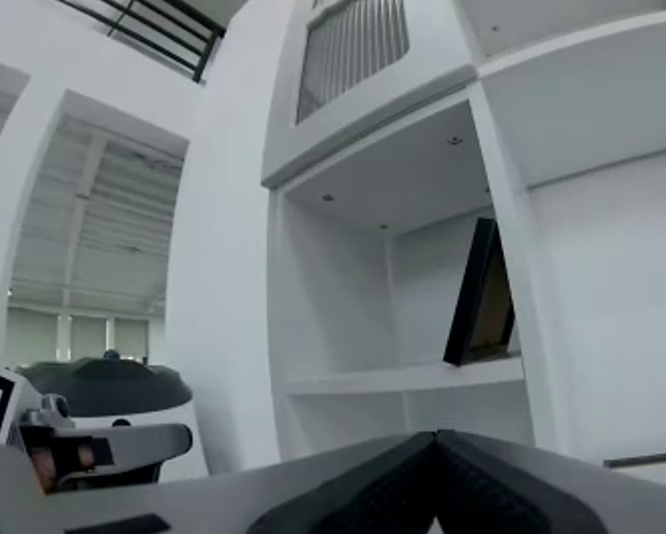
Q: How far does the surface at (211,270) lie from the point of view of this shot?
a: 1.15 m
b: 0.82 m
c: 0.58 m
A: a
Q: What depth does the camera see the surface at (225,35) at?
a: 1.24 m
b: 2.19 m
c: 3.88 m
A: b
Q: Which of the surface at (448,139) and the surface at (239,71) is at the greater distance from the camera?
a: the surface at (448,139)
b: the surface at (239,71)
A: b
Q: Would you say the surface at (169,294) is behind the surface at (544,358), depth-wise, from the camera's view?
a: Yes
b: No
A: a
Q: What's the camera depth reading for the surface at (197,185)?
a: 1.49 m
b: 0.58 m
c: 0.36 m
d: 0.93 m
A: a
Q: Say how far the surface at (448,139) is from the surface at (211,270).
a: 1.88 m
b: 1.04 m
A: b
